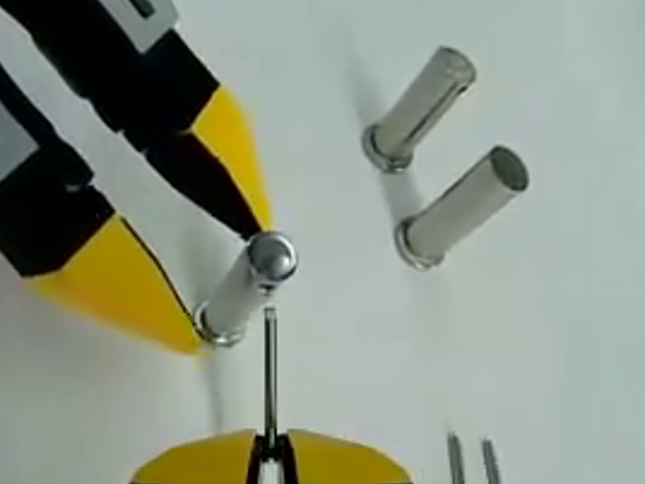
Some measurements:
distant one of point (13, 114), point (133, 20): point (133, 20)
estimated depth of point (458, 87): 20 cm
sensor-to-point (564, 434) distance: 22 cm
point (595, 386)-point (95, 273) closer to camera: point (95, 273)
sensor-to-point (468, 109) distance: 29 cm
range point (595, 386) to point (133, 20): 27 cm
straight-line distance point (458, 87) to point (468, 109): 10 cm
